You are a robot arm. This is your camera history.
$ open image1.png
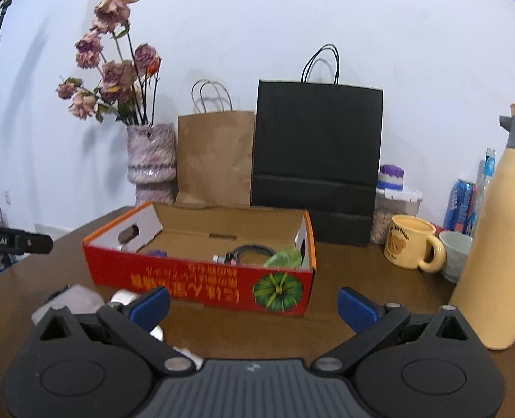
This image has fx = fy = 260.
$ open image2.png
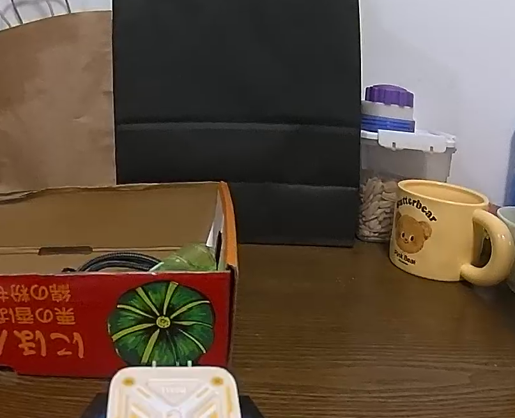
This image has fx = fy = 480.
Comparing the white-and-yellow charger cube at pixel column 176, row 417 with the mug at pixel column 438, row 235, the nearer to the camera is the white-and-yellow charger cube.
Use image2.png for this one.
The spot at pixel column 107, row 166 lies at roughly 533 millimeters from the camera.
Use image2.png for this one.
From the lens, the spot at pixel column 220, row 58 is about 467 millimeters away.
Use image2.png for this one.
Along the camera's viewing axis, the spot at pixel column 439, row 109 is 588 millimeters out.
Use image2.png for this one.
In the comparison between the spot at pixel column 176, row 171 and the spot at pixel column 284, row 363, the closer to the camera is the spot at pixel column 284, row 363.
